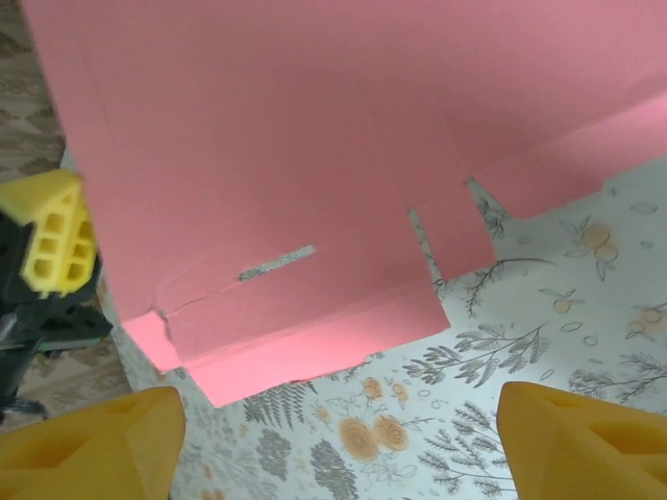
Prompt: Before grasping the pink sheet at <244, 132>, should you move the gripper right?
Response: no

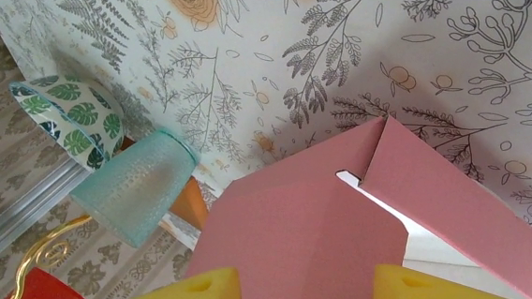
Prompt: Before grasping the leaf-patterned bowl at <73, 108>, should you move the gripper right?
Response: no

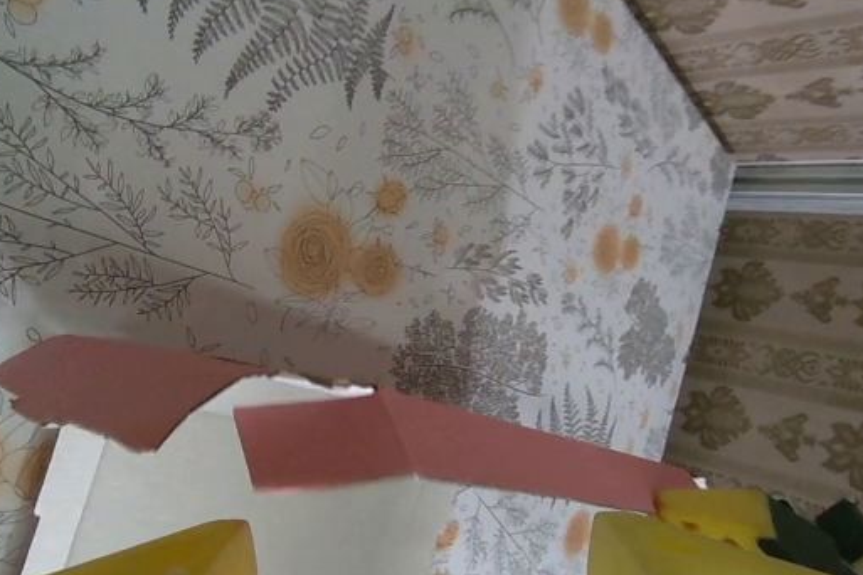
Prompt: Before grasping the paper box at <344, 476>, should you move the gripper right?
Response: no

